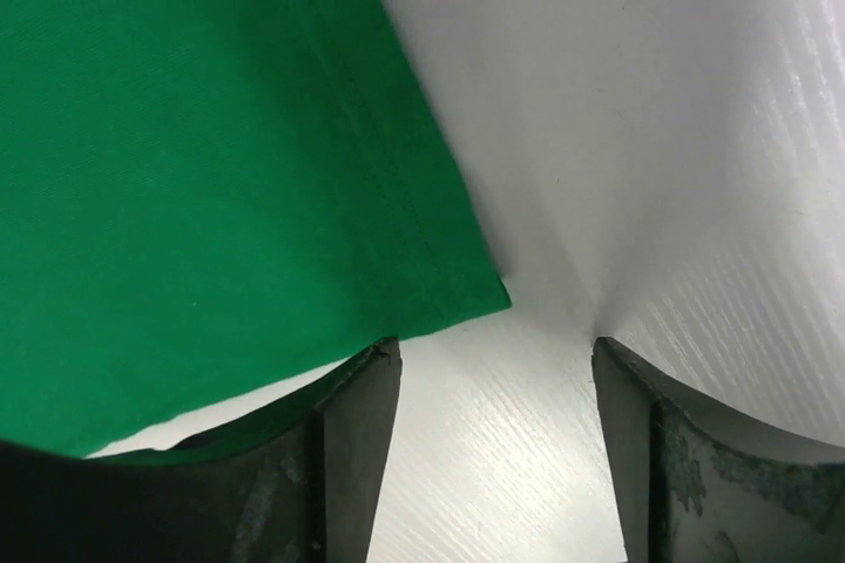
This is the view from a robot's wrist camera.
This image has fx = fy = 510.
Query: Sideways distance, fingertips to the green cloth at [240, 233]? Roughly is fine.
Result: left 8 cm
Query: How far ahead of your fingertips is the green cloth at [240, 233], counting only the way the gripper faces? Roughly is fine.
Result: 3 cm
